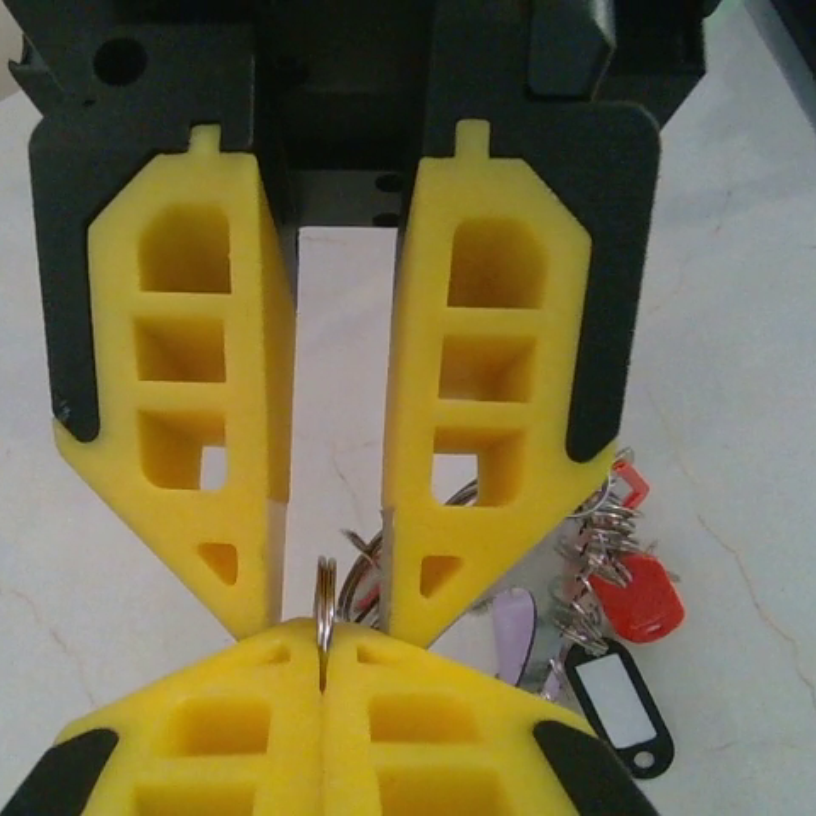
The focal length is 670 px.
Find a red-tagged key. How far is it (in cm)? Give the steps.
Position in the image: (643, 611)
Edges: (607, 617), (671, 579)
Apparent size = √((671 − 607)² + (617 − 579)²) = 74 px
Actual size ≈ 2.5 cm
Depth = focal length × actual size / apparent size = 670 × 2.5 / 74 = 22.6 cm
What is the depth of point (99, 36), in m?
0.079
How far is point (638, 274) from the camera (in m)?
0.076
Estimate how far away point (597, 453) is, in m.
0.079
